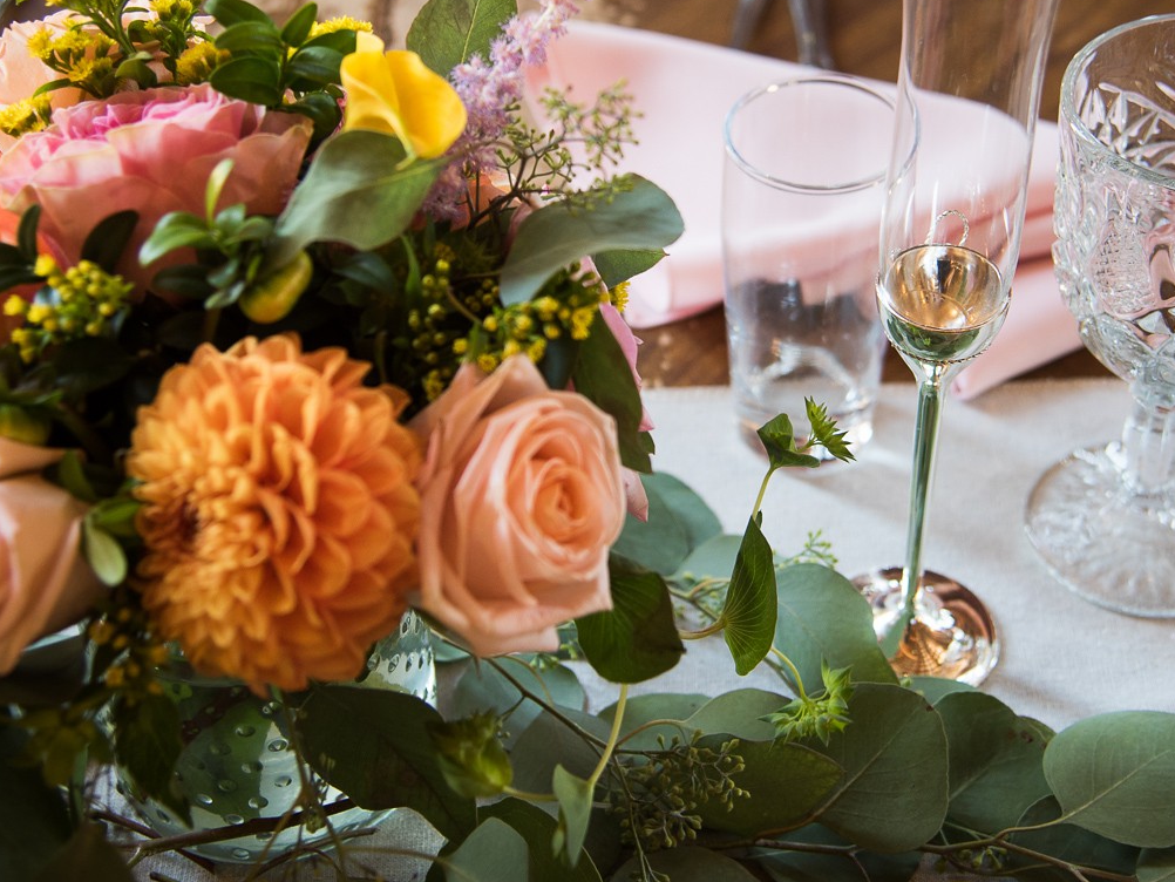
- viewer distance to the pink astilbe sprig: 543 mm
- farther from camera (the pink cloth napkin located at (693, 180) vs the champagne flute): the pink cloth napkin
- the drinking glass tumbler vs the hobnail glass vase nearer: the hobnail glass vase
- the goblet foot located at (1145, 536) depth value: 725 mm
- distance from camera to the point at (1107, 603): 707 mm
